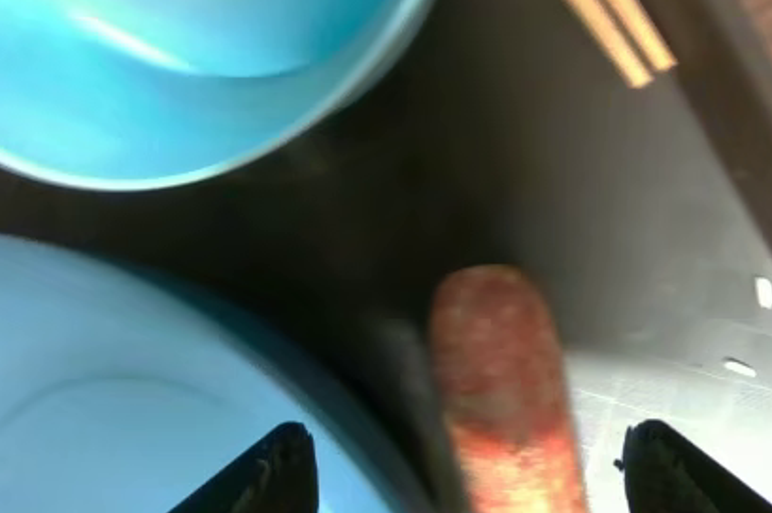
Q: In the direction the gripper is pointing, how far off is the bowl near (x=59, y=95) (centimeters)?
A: 4.8 cm
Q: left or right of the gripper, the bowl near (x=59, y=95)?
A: left
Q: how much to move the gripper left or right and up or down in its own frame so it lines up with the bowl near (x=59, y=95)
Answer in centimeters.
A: 7.9 cm left, then 4.5 cm up
